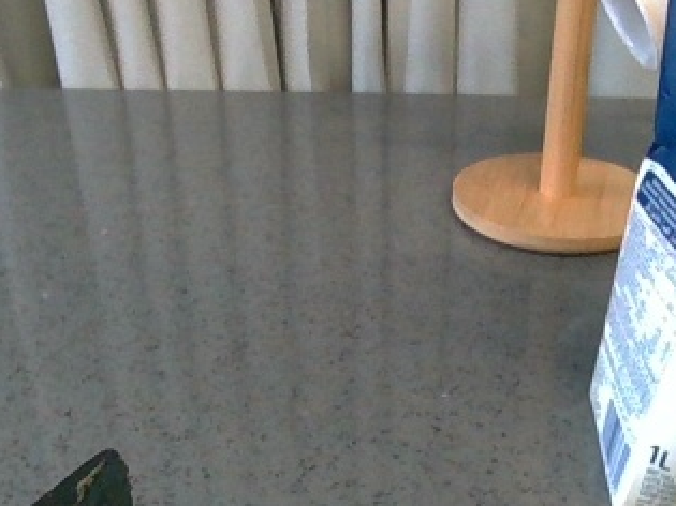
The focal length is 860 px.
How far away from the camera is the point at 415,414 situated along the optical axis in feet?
1.148

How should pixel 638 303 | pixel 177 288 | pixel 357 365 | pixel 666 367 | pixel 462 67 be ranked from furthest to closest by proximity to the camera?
pixel 462 67, pixel 177 288, pixel 357 365, pixel 638 303, pixel 666 367

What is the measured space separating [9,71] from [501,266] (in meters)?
0.515

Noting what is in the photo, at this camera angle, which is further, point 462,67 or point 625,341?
point 462,67

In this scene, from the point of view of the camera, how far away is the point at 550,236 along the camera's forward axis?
465mm

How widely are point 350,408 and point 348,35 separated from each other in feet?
1.445

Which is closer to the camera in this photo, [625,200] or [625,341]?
[625,341]

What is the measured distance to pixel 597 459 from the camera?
0.323 m

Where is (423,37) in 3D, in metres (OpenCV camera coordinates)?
(0.071, -0.175, 0.701)

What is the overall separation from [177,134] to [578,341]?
368 millimetres

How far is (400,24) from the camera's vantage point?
0.701m

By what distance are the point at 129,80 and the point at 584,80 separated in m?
0.420

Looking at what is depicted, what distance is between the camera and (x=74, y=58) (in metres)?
0.743

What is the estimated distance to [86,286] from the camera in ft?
1.474

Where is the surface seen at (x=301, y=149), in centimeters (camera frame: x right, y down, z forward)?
(-2.5, -7.4, 62.3)

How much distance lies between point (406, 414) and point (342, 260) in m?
0.139

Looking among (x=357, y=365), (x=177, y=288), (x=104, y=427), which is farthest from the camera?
(x=177, y=288)

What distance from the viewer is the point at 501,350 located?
390 mm

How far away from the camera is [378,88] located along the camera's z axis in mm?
734

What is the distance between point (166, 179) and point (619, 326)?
349 millimetres

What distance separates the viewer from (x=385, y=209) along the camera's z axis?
0.529 meters

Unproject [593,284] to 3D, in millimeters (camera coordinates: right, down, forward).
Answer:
(135, 16, 443)
